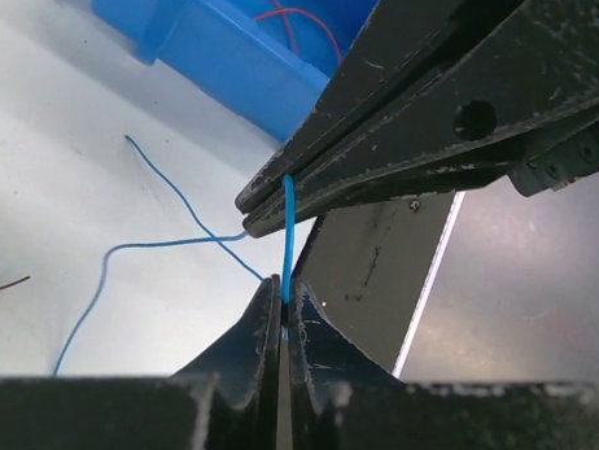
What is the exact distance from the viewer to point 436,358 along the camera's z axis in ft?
1.534

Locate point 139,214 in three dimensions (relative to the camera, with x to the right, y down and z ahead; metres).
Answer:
(-0.114, -0.007, 0.358)

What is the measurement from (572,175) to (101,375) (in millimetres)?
309

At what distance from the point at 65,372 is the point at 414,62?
30.9 cm

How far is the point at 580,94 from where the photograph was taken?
0.275 ft

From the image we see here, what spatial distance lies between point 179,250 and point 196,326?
0.056 meters

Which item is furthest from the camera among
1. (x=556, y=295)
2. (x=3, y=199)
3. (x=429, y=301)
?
(x=556, y=295)

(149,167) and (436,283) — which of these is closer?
(149,167)

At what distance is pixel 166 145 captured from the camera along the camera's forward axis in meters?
0.373

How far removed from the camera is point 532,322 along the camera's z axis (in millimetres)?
532

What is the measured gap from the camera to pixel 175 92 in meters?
0.380

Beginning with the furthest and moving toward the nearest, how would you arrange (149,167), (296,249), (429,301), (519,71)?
(429,301) > (296,249) > (149,167) > (519,71)

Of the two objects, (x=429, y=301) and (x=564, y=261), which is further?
(x=564, y=261)

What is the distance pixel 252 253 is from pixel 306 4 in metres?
0.221

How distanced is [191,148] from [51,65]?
0.359 feet

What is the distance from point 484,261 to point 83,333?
37.4cm

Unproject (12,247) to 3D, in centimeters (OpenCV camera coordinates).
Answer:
(-18.4, 1.4, 31.8)

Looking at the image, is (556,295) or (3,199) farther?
(556,295)

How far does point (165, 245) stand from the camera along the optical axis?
36.4cm

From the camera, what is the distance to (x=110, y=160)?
13.89 inches

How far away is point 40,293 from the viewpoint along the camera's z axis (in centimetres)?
32.3

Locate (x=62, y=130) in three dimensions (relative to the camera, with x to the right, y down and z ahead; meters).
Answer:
(-0.161, -0.064, 0.340)

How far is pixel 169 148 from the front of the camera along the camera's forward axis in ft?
1.225
